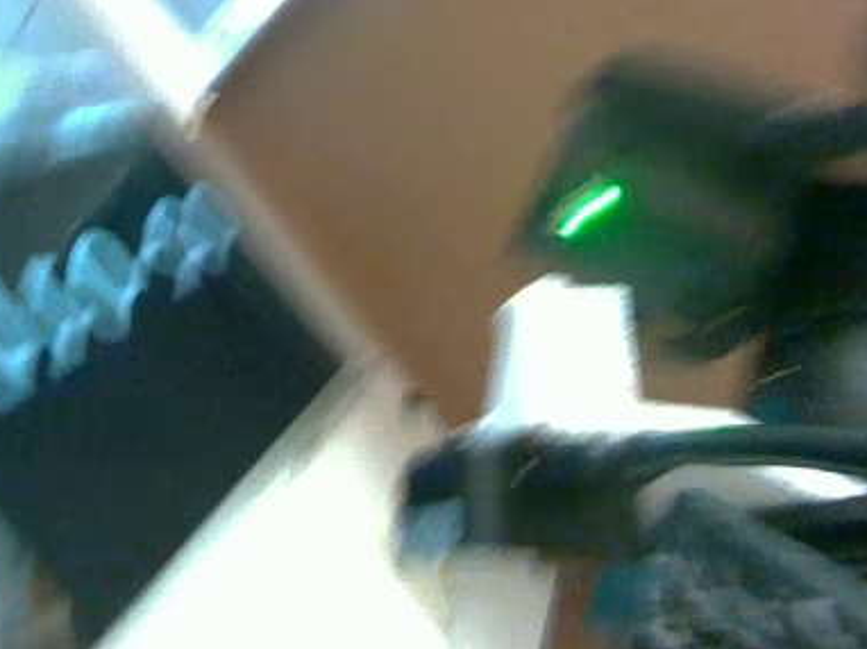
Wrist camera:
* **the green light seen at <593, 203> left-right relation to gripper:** Right
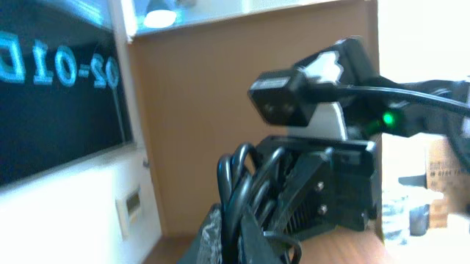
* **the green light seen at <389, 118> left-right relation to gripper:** Right
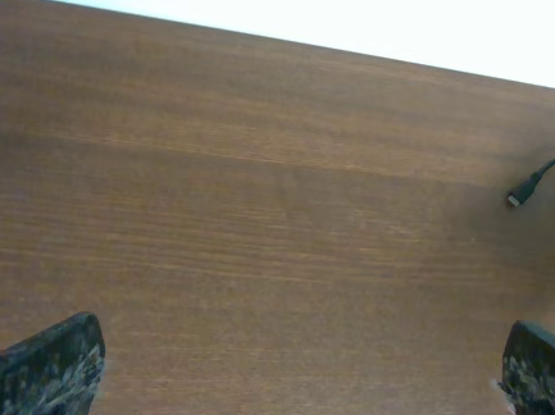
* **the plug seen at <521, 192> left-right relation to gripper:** Right
